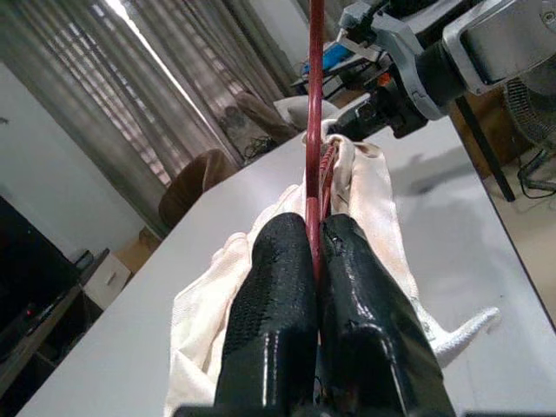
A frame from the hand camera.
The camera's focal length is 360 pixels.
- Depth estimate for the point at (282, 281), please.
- about 6.6cm
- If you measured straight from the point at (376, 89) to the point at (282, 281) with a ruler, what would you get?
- about 29.7cm
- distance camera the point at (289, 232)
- about 7.9cm
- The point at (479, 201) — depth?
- about 27.4cm
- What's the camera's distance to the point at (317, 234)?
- about 8.4cm
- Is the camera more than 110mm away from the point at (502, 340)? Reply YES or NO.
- YES
